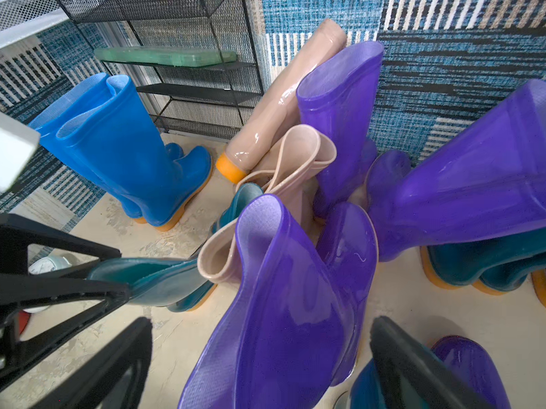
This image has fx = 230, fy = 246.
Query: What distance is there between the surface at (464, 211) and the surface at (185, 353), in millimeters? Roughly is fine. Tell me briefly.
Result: About 432 mm apart.
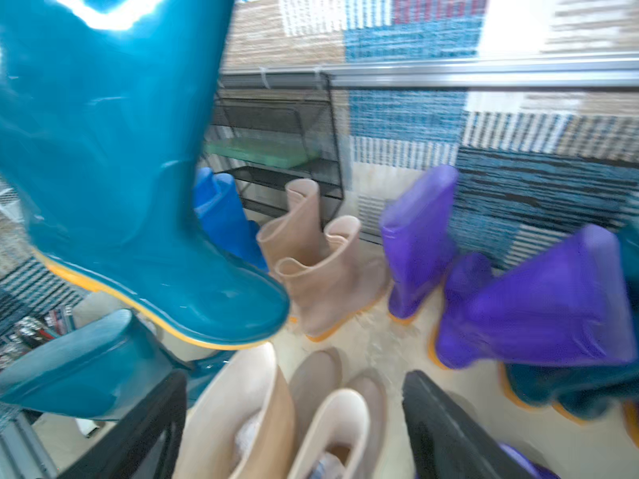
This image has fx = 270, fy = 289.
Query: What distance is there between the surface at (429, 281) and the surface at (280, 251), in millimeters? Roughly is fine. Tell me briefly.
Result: About 305 mm apart.
